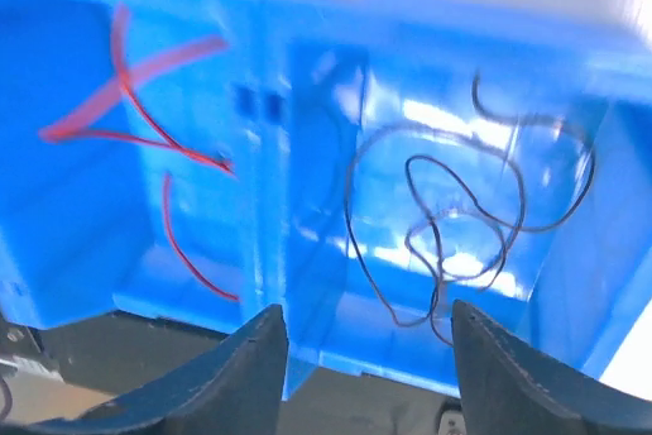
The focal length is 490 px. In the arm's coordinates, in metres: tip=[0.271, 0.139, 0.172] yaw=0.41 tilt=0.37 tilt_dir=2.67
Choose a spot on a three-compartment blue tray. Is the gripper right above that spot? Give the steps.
Three-compartment blue tray: at (319, 70)
Where the gripper would land: (438, 135)
Offset right in the image: about -0.038 m
Offset up in the image: about 0.051 m
Image right, in the arm's axes = (cos(yaw), sin(yaw)) = (cos(0.41), sin(0.41)) = (0.917, 0.399)
Image up, in the arm's axes = (-sin(yaw), cos(yaw)) = (-0.399, 0.917)
Move = offset right * image right + offset up * image up = -0.038 * (0.917, 0.399) + 0.051 * (-0.399, 0.917) = (-0.055, 0.032) m
Target = tip + move = (0.271, 0.139) + (-0.055, 0.032) = (0.216, 0.171) m
Distance to move = sqrt((-0.055)^2 + 0.032^2) = 0.064 m
Lined up (within 0.02 m)? 0.064 >= 0.02, so no
